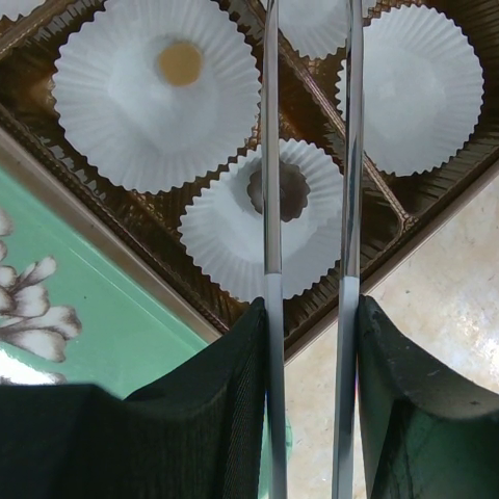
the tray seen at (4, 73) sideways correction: 10.8 cm left
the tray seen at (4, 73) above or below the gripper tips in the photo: above
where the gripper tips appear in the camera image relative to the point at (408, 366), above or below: above
